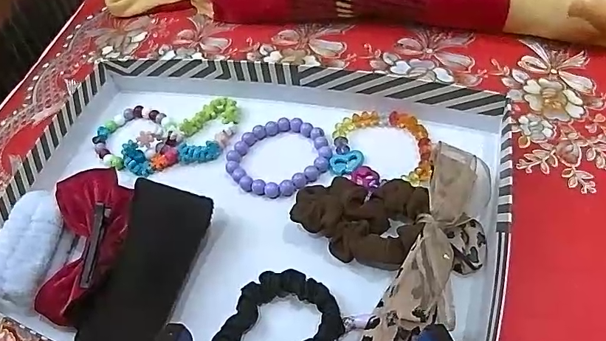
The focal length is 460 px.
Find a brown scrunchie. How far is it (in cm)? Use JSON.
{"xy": [339, 212], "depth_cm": 24.9}
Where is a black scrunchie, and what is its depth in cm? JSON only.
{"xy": [270, 286], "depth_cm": 24.7}
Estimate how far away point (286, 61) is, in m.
0.368
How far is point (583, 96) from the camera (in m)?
0.303
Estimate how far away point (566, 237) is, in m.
0.246
